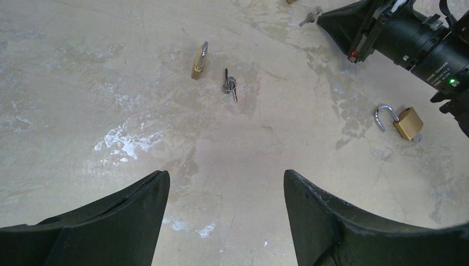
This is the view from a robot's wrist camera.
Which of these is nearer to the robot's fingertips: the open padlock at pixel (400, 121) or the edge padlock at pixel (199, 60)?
the edge padlock

